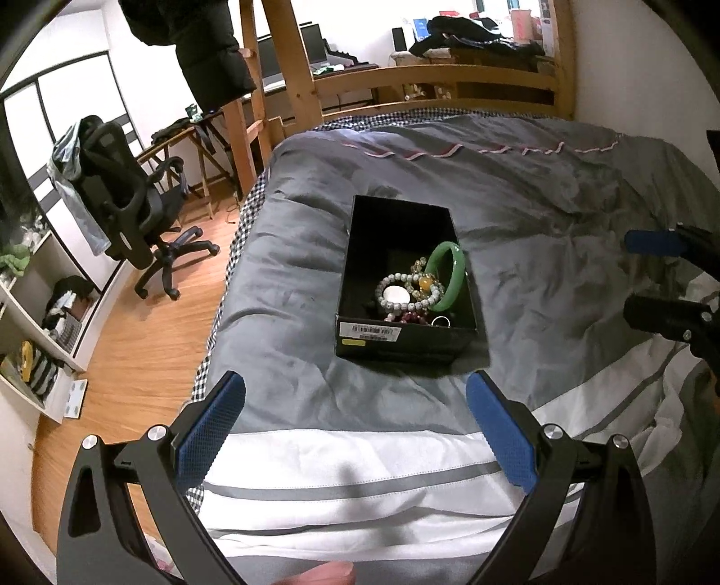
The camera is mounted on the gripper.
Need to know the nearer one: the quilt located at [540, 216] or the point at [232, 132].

The quilt located at [540, 216].

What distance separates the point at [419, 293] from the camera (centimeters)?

30.2 centimeters.

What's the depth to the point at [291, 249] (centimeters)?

30.7 centimeters.

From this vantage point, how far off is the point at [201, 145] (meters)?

1.549 meters.

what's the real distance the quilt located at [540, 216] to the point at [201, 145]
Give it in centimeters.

209.1 centimeters.

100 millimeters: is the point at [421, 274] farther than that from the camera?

Yep.

